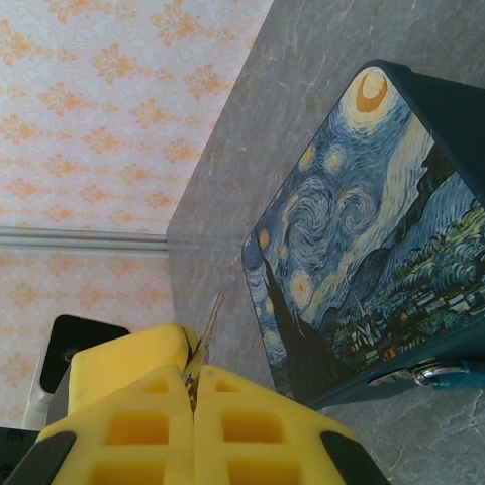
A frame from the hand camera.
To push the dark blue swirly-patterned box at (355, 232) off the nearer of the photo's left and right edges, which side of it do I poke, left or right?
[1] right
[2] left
2

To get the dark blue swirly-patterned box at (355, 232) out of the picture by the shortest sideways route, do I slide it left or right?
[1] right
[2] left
1

